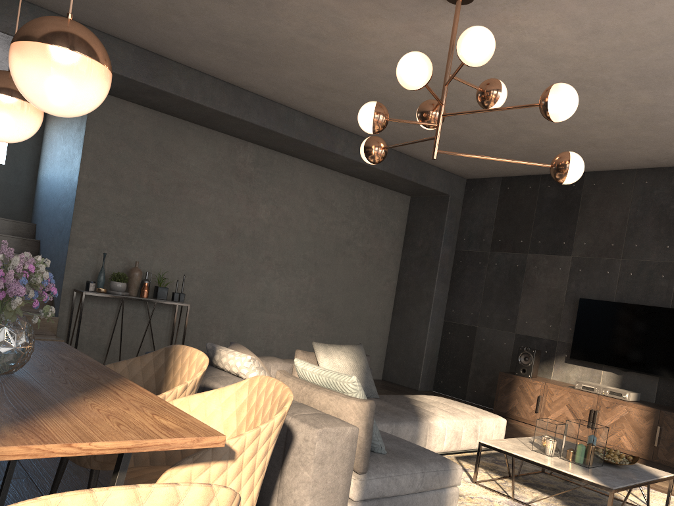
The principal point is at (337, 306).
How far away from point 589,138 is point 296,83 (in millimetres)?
2908

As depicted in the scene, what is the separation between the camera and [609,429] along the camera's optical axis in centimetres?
588

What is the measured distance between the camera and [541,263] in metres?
7.23

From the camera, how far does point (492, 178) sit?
7907 millimetres

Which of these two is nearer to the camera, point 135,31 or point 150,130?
point 135,31

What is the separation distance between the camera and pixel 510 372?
700 cm

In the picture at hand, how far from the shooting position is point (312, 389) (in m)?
3.02

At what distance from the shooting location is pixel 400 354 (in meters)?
8.45

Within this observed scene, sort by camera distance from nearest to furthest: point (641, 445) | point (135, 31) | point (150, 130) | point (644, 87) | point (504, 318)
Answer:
point (644, 87), point (135, 31), point (641, 445), point (150, 130), point (504, 318)

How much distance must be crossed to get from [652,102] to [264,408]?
14.0 feet

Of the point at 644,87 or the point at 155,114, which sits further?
the point at 155,114

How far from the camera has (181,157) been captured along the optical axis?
20.6 ft

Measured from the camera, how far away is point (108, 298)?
597cm

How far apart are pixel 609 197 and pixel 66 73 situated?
652 cm

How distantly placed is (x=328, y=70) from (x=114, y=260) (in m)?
2.87

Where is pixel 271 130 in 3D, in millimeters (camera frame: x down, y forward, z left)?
(-1850, 6131, 691)

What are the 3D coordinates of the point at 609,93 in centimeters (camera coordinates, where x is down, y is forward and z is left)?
(-167, 458, -215)

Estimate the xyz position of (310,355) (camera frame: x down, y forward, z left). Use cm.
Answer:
(38, 456, 21)

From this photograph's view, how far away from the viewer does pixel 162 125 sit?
20.0 feet

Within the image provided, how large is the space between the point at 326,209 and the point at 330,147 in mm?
1144

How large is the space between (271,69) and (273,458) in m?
3.76

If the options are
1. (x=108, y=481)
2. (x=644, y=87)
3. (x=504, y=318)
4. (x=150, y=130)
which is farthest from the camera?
(x=504, y=318)

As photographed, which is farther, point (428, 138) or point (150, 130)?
point (150, 130)
